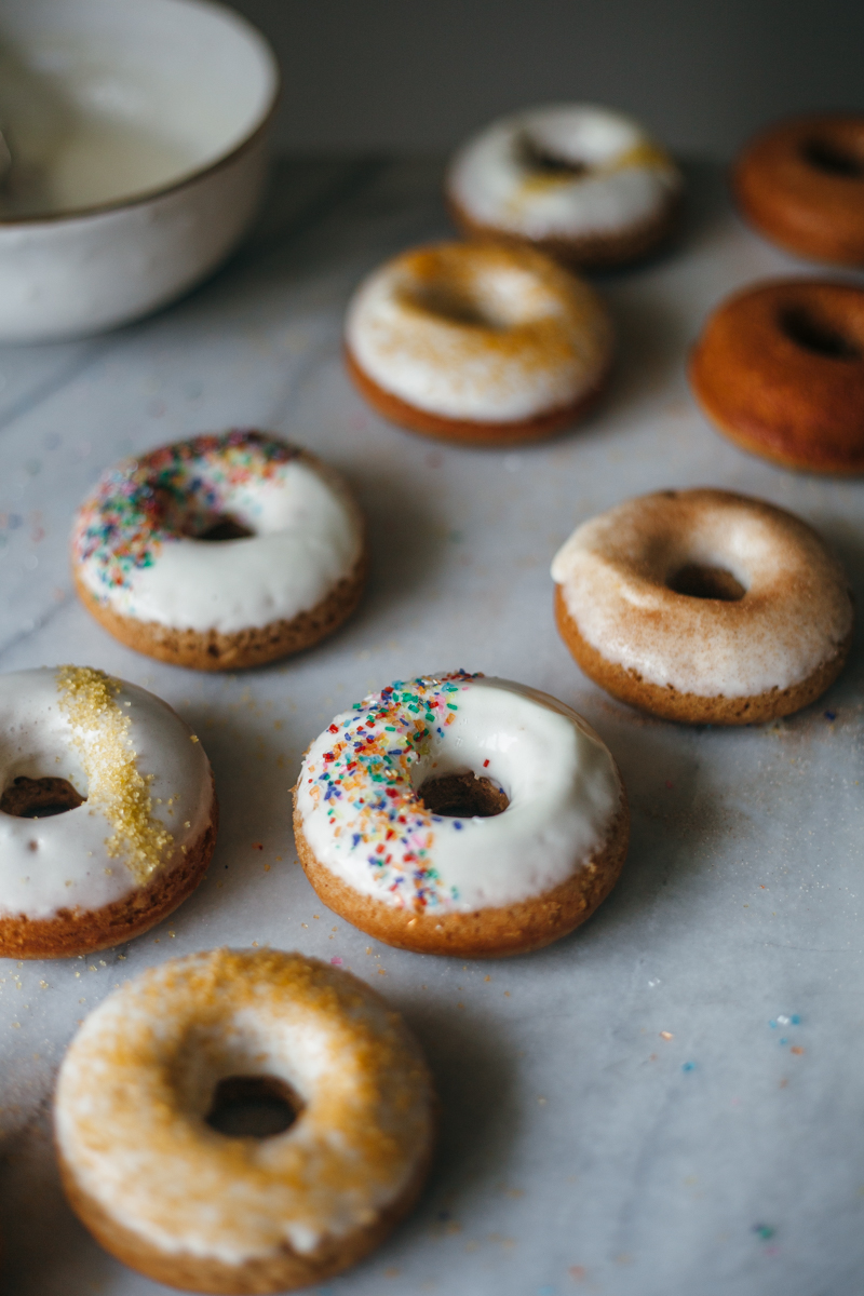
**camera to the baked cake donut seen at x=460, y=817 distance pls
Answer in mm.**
I'd estimate 444 mm.

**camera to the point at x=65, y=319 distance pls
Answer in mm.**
I'd estimate 533 mm.

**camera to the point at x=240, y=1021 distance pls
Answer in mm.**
I'd estimate 384 mm.

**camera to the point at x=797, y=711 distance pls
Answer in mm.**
I'd estimate 465 mm.

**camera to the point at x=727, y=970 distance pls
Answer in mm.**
I'd estimate 414 mm.

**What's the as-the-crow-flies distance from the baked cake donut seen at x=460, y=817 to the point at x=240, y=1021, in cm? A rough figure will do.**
Around 9 cm, point to point.

